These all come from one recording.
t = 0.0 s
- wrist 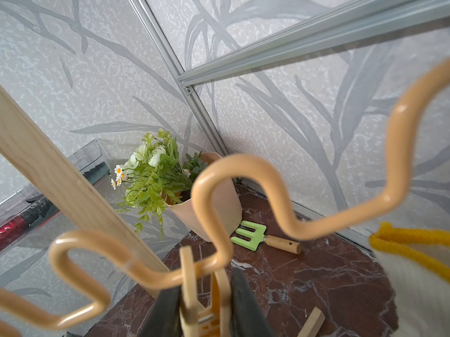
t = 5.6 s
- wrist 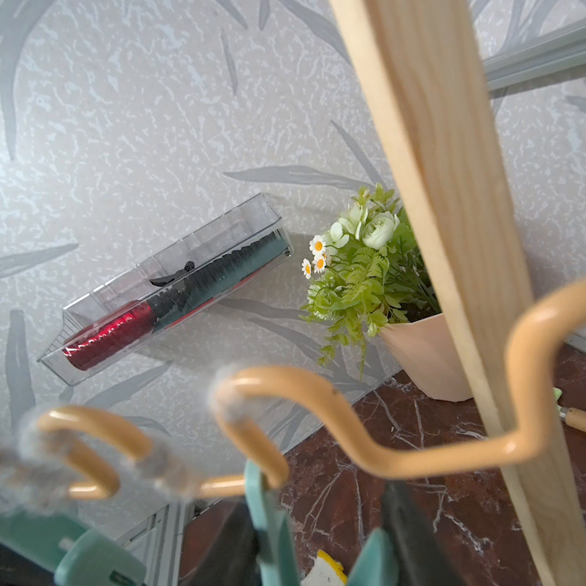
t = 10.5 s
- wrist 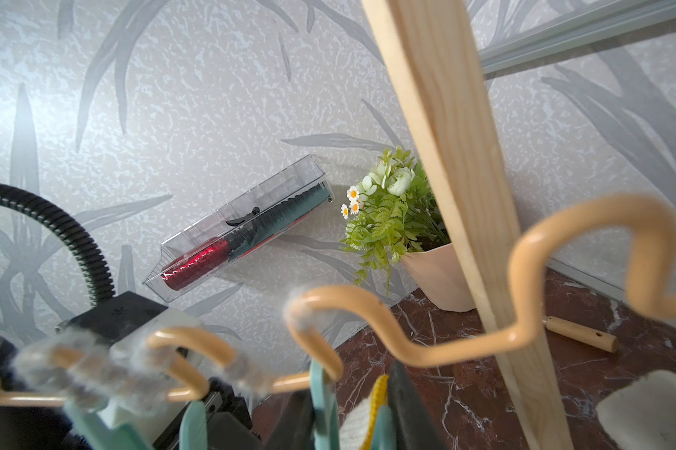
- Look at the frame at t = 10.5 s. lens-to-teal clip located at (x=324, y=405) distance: 74 millimeters
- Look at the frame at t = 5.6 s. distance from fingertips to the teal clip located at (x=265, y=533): 25 millimeters
